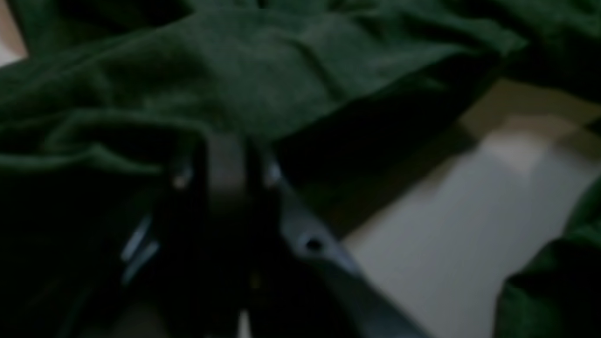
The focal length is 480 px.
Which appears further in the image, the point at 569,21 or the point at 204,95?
the point at 569,21

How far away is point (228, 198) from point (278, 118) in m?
0.058

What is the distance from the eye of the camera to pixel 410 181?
218 mm

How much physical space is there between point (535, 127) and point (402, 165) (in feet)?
0.277

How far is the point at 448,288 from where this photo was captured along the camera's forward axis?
0.200 metres

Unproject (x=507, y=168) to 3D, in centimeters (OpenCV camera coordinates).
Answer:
(9.5, 0.1, 24.2)

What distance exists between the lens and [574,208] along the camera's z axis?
0.241 metres

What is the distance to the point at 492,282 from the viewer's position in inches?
8.21

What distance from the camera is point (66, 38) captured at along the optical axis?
183mm

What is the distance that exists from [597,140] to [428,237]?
0.406 feet

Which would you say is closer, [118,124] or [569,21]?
[118,124]

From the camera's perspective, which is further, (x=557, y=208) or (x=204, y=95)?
(x=557, y=208)

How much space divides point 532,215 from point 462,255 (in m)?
0.046

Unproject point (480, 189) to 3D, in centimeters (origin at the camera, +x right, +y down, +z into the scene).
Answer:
(7.9, 1.0, 23.0)

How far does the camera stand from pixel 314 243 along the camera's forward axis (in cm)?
8.2

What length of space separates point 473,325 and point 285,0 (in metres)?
0.159

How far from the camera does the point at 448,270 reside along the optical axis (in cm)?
20.4

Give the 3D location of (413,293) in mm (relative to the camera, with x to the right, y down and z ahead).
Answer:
(44, 49, 193)

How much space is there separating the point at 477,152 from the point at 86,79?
0.179m

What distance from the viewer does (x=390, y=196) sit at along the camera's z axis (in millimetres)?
211

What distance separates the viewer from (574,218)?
233 millimetres
